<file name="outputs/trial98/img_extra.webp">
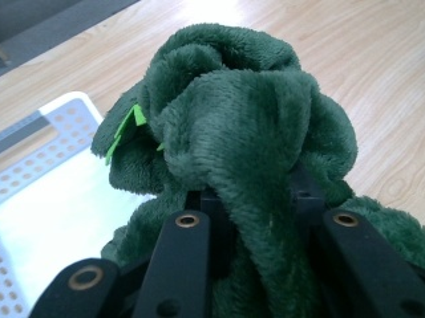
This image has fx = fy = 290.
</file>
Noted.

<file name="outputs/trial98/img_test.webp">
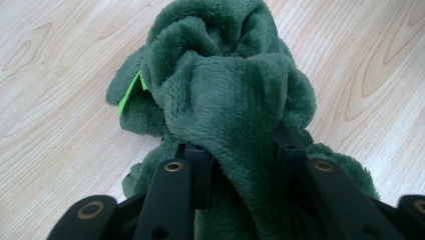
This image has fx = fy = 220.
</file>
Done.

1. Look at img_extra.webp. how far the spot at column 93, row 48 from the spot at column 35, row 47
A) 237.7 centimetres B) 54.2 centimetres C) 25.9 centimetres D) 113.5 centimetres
D
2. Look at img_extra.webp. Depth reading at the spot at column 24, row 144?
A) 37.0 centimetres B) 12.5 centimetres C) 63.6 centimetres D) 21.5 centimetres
A
